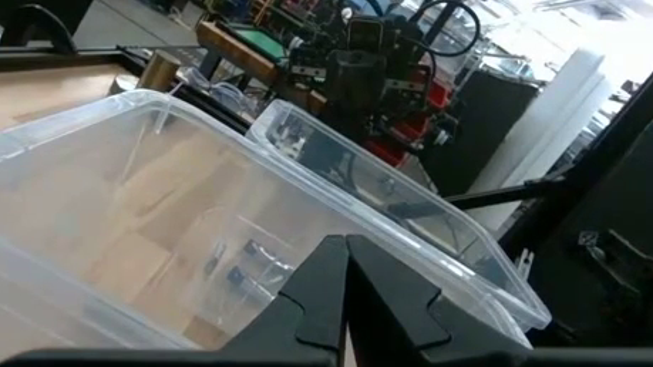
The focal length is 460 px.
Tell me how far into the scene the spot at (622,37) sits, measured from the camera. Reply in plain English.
The camera sees the spot at (622,37) at a depth of 469.2 centimetres.
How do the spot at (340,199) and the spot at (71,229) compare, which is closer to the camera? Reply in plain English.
From the camera's viewpoint, the closer of the spot at (340,199) and the spot at (71,229) is the spot at (71,229).
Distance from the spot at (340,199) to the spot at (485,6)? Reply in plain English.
The distance of the spot at (485,6) from the spot at (340,199) is about 539.3 centimetres.
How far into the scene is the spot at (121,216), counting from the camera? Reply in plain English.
From where the picture was taken, the spot at (121,216) is about 28.3 centimetres away.
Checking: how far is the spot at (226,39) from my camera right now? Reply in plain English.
Measured from the camera, the spot at (226,39) is 174.3 centimetres away.
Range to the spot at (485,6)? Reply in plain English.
The depth at the spot at (485,6) is 502.8 centimetres.
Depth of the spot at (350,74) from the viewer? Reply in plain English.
Along the camera's viewing axis, the spot at (350,74) is 54.4 centimetres out.
